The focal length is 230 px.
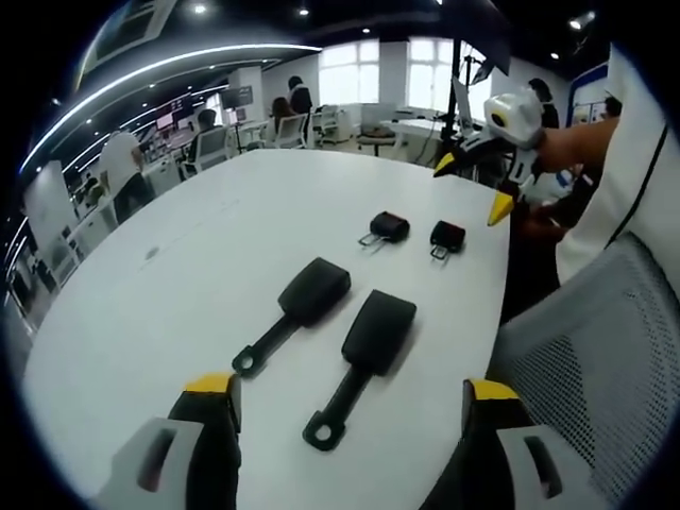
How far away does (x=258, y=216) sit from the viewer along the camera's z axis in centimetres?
39.2

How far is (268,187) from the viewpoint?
49.3cm

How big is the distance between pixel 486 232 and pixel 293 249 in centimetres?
33.0

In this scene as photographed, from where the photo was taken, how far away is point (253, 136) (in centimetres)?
255.6

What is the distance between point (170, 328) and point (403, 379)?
0.28m

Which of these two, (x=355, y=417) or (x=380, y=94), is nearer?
(x=355, y=417)

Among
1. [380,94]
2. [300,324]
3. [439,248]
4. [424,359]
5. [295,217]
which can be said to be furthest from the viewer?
[380,94]

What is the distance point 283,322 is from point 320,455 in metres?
0.14

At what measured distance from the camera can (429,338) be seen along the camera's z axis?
21.0 cm

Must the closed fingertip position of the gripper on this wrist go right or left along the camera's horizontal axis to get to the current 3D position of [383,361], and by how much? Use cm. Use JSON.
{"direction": "right", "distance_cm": 2.4}

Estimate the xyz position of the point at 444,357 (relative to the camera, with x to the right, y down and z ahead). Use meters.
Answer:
(0.092, 0.084, 0.194)

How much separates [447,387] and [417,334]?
6.4 centimetres

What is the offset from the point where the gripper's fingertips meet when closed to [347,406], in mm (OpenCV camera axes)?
(-5, 53, 47)

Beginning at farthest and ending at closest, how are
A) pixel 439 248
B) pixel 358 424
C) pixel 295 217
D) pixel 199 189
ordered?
pixel 199 189
pixel 295 217
pixel 439 248
pixel 358 424

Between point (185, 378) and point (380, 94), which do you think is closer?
point (185, 378)

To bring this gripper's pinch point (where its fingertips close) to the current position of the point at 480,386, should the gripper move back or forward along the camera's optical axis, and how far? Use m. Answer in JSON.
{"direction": "back", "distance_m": 0.032}

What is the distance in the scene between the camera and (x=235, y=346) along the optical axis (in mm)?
204

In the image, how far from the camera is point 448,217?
1.248 feet

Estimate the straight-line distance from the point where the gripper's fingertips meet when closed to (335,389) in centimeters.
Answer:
7.8

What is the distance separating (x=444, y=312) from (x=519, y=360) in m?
0.10

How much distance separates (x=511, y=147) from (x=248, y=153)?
3.196 ft

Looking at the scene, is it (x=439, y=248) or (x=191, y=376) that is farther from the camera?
(x=439, y=248)

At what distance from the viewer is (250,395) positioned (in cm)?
16.8

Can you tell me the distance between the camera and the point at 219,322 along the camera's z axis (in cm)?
22.5

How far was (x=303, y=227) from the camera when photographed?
1.170ft

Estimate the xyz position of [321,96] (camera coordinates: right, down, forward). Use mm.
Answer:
(-620, -3821, 3813)

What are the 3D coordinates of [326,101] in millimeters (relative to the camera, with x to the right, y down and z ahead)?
(-499, -3672, 3858)
